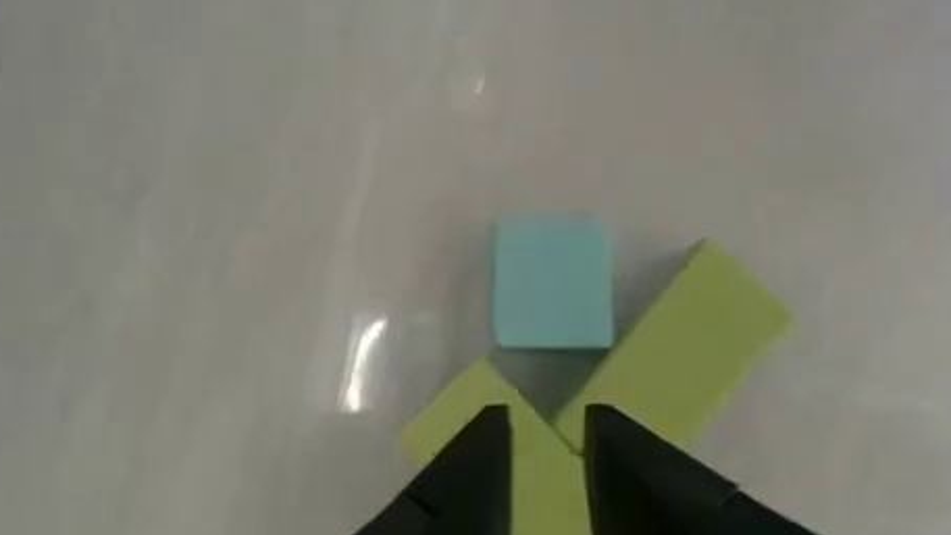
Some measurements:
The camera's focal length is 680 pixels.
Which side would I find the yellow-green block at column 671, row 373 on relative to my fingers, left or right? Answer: right
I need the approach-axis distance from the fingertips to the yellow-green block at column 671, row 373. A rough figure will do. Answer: roughly 5 centimeters
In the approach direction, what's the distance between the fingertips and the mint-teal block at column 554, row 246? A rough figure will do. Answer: roughly 7 centimeters
